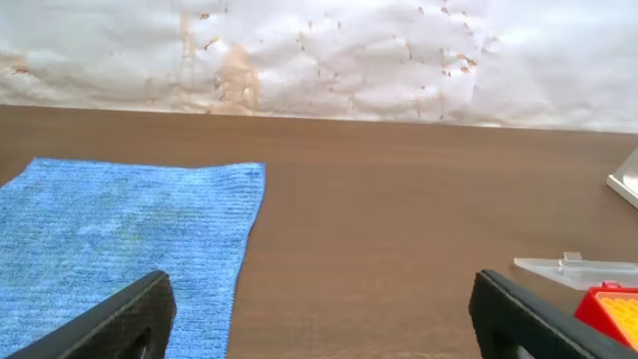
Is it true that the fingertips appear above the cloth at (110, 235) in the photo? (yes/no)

no

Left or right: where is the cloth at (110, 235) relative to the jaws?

left

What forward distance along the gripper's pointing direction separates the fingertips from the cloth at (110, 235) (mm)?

193 millimetres

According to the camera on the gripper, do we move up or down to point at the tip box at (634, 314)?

down

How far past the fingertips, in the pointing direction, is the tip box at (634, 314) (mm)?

105 millimetres

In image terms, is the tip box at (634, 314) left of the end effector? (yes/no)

no

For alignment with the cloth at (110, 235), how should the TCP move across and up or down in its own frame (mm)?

left by 208 millimetres; down by 146 millimetres

